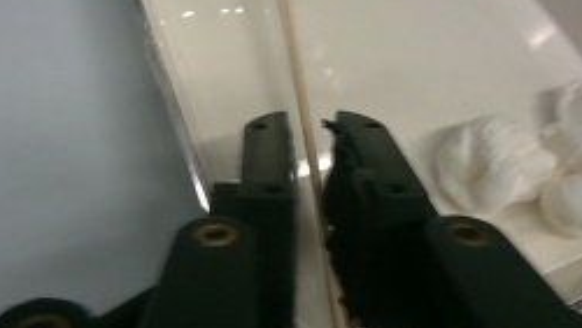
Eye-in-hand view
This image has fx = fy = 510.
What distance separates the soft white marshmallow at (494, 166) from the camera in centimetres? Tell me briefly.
Its depth is about 12.8 centimeters.
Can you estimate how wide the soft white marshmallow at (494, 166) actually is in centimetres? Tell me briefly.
Approximately 2.8 centimeters.
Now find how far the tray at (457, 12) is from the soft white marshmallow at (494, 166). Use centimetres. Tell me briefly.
Roughly 6.3 centimeters.
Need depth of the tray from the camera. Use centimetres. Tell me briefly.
It's roughly 16.7 centimeters from the lens.
